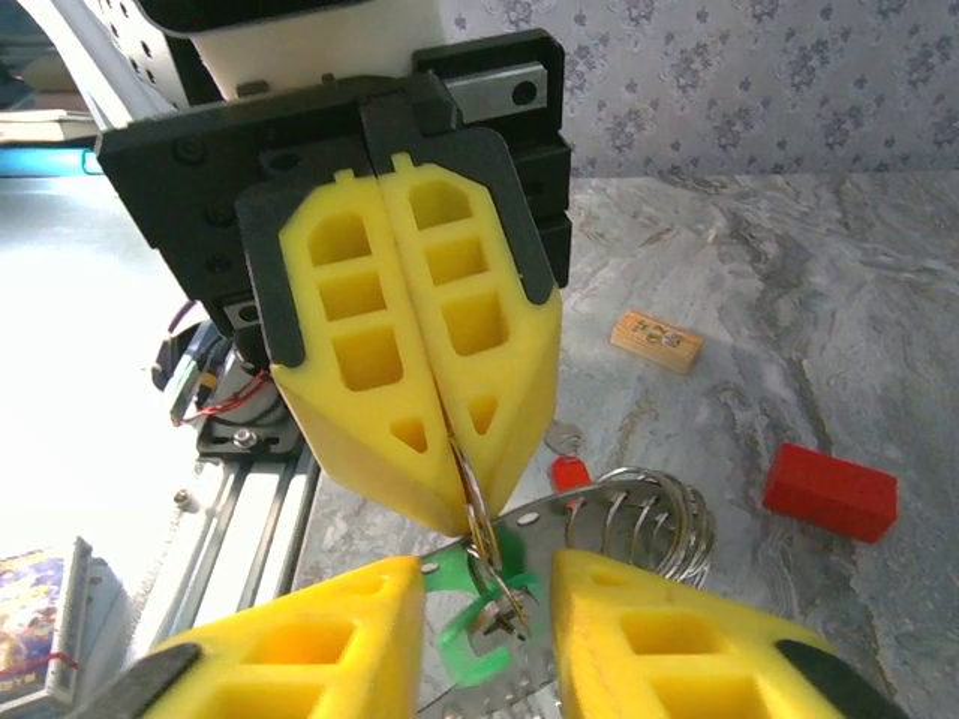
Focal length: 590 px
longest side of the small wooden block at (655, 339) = 6.2 cm.
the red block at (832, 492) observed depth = 31.7 cm.
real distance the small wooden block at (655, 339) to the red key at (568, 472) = 13.1 cm.
